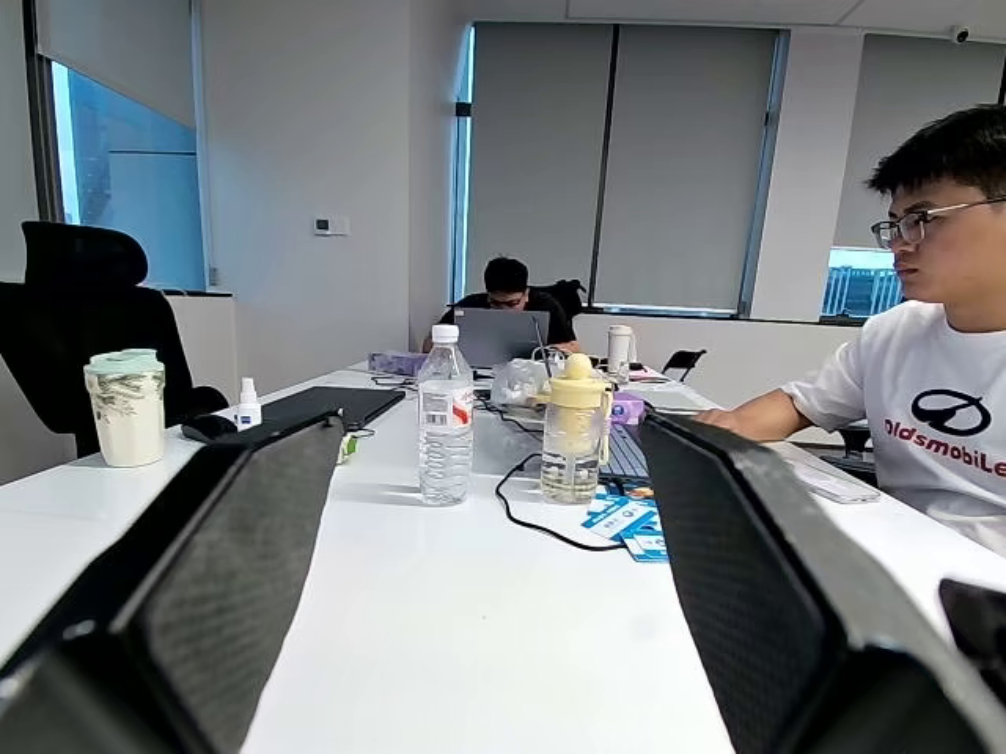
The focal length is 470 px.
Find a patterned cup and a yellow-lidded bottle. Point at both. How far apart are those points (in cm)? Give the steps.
Patterned cup: pixel (123, 406), depth ≈ 66.6 cm
Yellow-lidded bottle: pixel (569, 431), depth ≈ 65.3 cm
Offset across the image ≈ 62.3 cm
Depth offset = 66.6 − 65.3 = 1.3 cm
Distance = √(offset across the image² + depth offset²) = √(62.3² + 1.3²) = 62.3 cm
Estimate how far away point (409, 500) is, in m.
0.634
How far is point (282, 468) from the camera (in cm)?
7.5
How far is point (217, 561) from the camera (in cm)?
6.1
